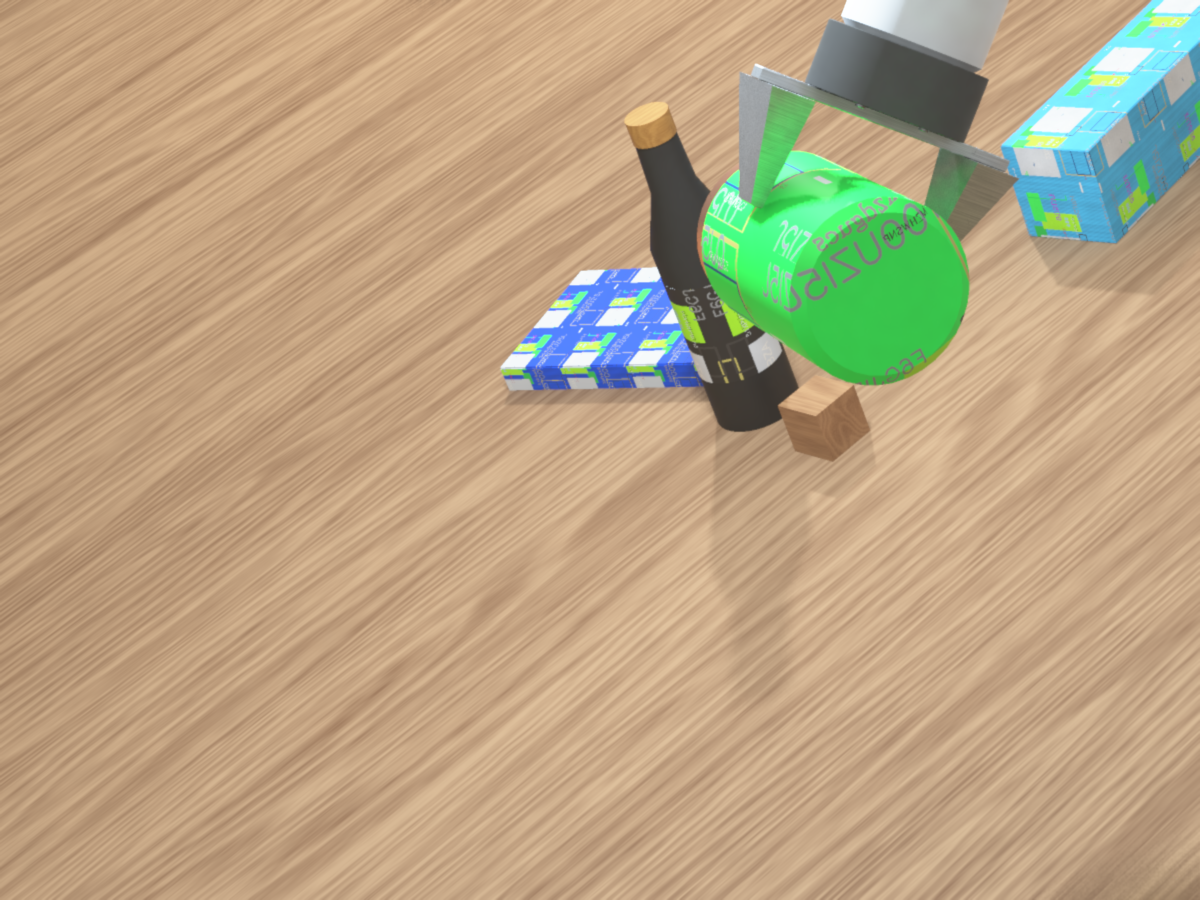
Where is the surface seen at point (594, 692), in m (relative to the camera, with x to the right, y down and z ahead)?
(-0.003, 0.148, 1.892)

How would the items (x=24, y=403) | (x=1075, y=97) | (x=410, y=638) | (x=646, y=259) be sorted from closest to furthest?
(x=410, y=638), (x=1075, y=97), (x=646, y=259), (x=24, y=403)

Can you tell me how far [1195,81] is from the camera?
2.169 meters

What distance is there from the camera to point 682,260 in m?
2.021

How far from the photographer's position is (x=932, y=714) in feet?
5.758

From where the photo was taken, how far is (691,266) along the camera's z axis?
202.2 cm

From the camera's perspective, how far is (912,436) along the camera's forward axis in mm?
2010

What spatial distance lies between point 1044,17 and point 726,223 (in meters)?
1.063

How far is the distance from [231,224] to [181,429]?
13.68 inches

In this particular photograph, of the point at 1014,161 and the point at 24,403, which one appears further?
the point at 24,403

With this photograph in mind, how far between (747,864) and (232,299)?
1001 millimetres

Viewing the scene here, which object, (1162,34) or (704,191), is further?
(1162,34)

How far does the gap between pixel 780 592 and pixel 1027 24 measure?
73.3cm

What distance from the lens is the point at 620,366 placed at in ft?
7.173

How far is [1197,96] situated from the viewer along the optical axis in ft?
7.127

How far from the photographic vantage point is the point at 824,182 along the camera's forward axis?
4.674 ft

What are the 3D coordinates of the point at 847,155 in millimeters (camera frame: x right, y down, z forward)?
(190, -226, 2381)

